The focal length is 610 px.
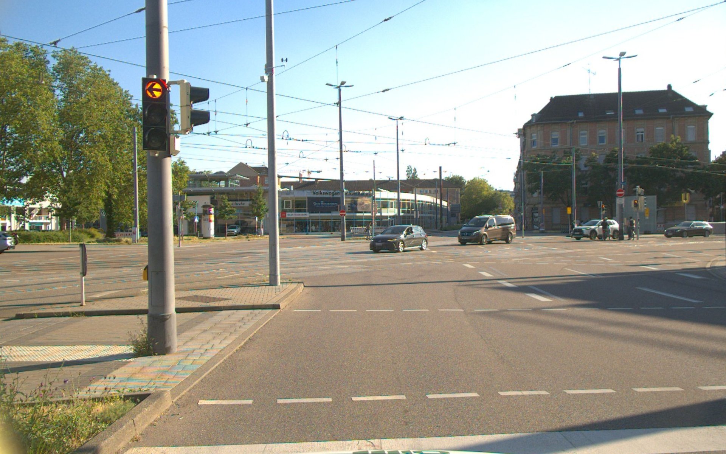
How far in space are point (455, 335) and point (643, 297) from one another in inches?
274

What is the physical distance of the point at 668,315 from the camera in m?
11.1

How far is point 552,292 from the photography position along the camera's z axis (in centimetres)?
1480

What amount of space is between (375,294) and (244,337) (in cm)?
589

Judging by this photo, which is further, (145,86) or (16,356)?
(16,356)

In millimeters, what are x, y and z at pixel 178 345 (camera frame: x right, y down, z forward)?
(-2379, 1455, 7620)

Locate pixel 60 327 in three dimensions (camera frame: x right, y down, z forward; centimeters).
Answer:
(-502, 161, 994)

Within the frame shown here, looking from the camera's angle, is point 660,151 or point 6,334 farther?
point 660,151

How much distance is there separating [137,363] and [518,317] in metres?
6.53

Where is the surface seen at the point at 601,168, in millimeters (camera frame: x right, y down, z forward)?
(30488, -6858, 79973)

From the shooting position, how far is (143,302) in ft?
39.2

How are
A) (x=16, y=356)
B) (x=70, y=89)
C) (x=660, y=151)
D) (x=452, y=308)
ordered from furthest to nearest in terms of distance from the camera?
(x=660, y=151) > (x=70, y=89) > (x=452, y=308) > (x=16, y=356)

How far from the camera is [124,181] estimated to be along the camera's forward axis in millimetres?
70605

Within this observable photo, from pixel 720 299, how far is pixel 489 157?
2470 cm

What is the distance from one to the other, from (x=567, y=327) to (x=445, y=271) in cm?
1085

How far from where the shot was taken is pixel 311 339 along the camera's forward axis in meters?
8.37

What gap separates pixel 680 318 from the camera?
1075 centimetres

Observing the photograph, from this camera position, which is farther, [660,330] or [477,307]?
[477,307]

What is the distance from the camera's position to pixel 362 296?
1379 cm

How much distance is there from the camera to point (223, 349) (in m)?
7.64

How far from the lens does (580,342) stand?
8320mm

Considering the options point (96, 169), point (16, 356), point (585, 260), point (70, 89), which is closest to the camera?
point (16, 356)

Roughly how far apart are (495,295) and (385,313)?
13.9 feet
